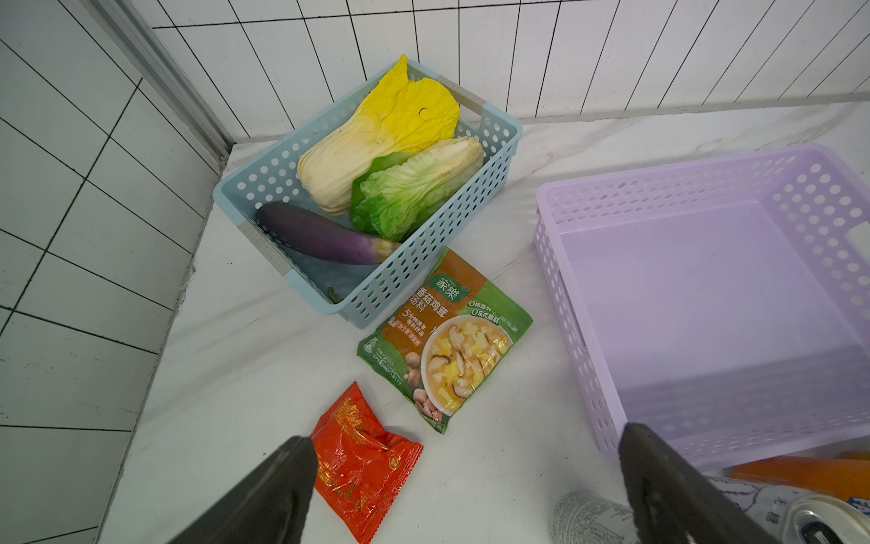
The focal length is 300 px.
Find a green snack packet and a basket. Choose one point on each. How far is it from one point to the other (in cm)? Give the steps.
Green snack packet: at (436, 350), depth ≈ 31.7 cm
Basket: at (705, 263), depth ≈ 36.5 cm
Difference across the image ≈ 32.9 cm
Depth difference = 36.5 - 31.7 = 4.8 cm
Total distance = √(difference across the image² + depth difference²) = √(32.9² + 4.8²) = 33.2 cm
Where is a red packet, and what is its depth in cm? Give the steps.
Pixel: (367, 459)
Edge pixels: (317, 424), (394, 498)
Size in the image = √((394 - 317)² + (498 - 424)²) = 107 px
Physical size ≈ 9.2 cm
Depth = focal length · physical size / size in the image = 300 · 9.2 / 107 = 25.8 cm
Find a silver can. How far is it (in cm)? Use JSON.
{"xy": [590, 520], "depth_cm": 19.9}
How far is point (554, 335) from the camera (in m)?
0.333
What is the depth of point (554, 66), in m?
0.440
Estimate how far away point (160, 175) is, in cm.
38.9
